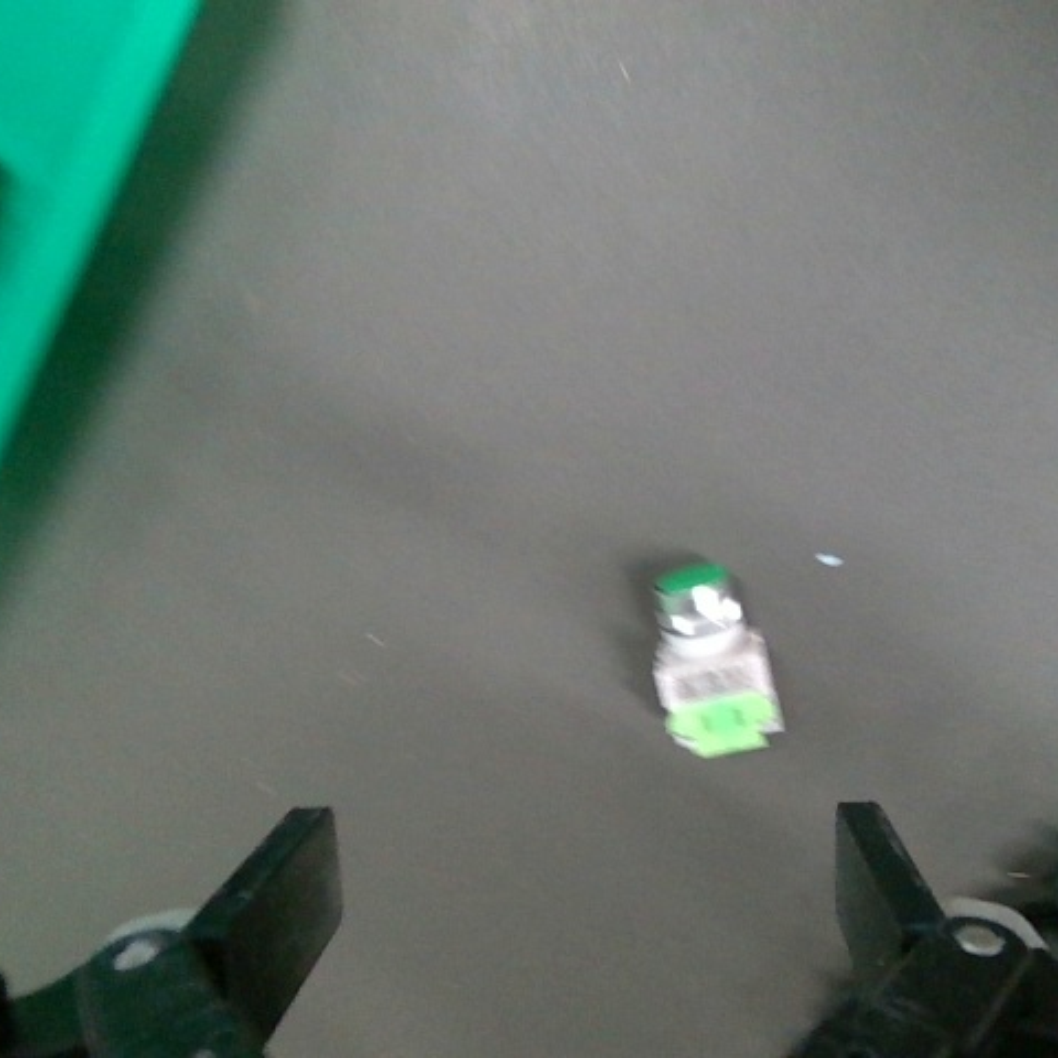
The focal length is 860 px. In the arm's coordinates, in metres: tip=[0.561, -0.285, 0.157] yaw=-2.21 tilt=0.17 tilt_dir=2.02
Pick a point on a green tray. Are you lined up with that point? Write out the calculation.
Green tray: at (51, 82)
Spot straight below the gripper: (648, 604)
Offset right in the image ≈ -0.199 m
Offset up in the image ≈ 0.185 m
Image right, in the arm's axes = (cos(yaw), sin(yaw)) = (cos(-2.21), sin(-2.21)) = (-0.597, -0.803)
Image up, in the arm's axes = (-sin(yaw), cos(yaw)) = (0.803, -0.597)
Move = offset right * image right + offset up * image up = -0.199 * (-0.597, -0.803) + 0.185 * (0.803, -0.597) = (0.267, 0.049) m
New position = tip + move = (0.561, -0.285) + (0.267, 0.049) = (0.828, -0.236) m
Distance to move = sqrt(0.267^2 + 0.049^2) = 0.271 m
Lined up (within 0.02 m)? 0.271 >= 0.02, so no
